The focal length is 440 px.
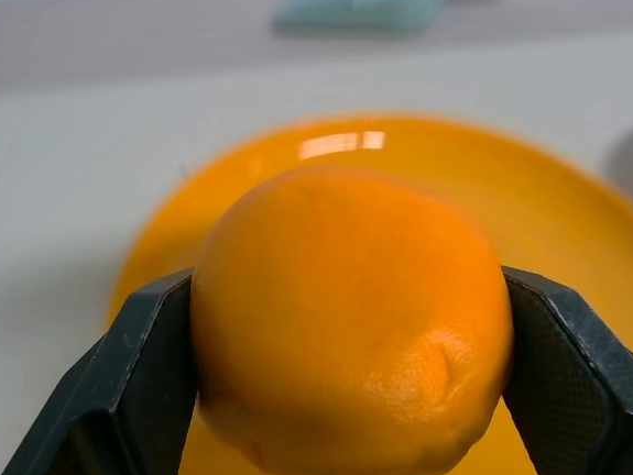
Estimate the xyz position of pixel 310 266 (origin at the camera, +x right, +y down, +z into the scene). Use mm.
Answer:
(-1, 5, 75)

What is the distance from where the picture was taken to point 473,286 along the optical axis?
7.7 centimetres

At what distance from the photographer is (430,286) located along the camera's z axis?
0.243ft

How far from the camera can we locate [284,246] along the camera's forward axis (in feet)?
0.253

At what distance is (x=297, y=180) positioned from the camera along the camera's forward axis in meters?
0.089

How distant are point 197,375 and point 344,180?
0.157ft

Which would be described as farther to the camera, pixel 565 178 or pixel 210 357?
pixel 565 178

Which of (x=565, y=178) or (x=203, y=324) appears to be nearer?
(x=203, y=324)

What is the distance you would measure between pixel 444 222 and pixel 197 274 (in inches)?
1.91

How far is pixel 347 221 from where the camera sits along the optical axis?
0.080 meters

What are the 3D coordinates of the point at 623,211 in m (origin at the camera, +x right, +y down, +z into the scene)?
(0.129, -0.011, 0.184)

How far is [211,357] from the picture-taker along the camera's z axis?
0.075m

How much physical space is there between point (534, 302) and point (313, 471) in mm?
47

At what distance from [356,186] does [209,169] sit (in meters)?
0.121

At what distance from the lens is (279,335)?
69 mm

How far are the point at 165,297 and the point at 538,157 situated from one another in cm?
19.0

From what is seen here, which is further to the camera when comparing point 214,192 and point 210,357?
point 214,192

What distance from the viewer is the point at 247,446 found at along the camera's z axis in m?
0.077

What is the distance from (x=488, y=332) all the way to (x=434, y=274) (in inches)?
0.53

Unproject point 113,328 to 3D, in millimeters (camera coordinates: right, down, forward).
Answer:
(-32, 15, 68)

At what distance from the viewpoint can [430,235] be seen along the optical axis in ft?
0.263
